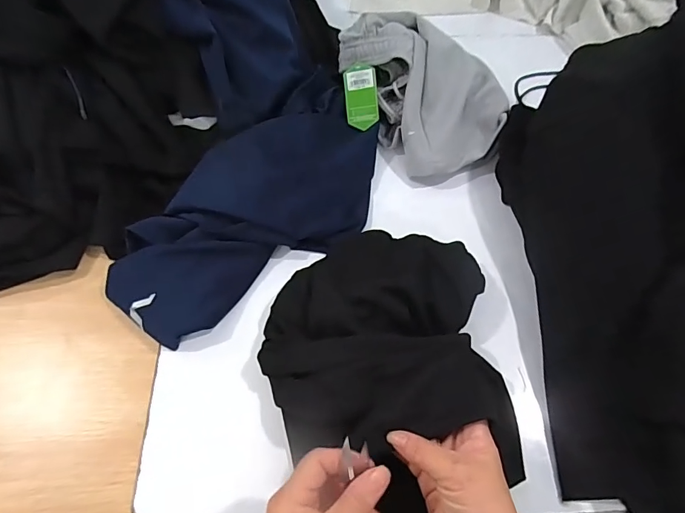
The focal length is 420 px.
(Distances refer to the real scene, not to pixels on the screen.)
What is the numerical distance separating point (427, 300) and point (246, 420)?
235 mm

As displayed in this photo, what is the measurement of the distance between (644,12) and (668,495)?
742mm

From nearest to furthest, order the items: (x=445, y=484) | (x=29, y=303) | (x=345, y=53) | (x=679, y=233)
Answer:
(x=445, y=484) → (x=679, y=233) → (x=29, y=303) → (x=345, y=53)

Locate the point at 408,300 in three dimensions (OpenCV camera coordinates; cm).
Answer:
(7.0, 4.7, 45.1)

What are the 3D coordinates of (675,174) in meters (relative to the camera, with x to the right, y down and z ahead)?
(0.320, -0.079, 0.407)

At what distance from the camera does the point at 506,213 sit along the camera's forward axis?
1.918 ft

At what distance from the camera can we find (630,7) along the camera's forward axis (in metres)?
0.72

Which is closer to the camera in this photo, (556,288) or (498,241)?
(556,288)

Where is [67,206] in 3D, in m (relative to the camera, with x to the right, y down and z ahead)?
(-0.341, -0.062, 0.525)

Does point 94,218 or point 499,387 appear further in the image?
point 94,218

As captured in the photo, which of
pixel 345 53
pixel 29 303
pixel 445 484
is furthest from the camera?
pixel 345 53

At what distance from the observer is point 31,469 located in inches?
17.35

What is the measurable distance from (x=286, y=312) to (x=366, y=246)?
121 millimetres

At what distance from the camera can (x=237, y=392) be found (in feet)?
1.55

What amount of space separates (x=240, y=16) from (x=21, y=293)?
47.9 centimetres

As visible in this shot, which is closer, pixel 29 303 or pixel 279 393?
pixel 279 393

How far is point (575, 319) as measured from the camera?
0.46 m

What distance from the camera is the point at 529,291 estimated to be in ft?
1.72

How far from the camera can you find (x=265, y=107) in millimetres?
616

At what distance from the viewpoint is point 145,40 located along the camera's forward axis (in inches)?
21.97

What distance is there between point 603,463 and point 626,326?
0.462 feet

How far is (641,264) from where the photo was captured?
417mm

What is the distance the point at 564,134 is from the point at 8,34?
672mm
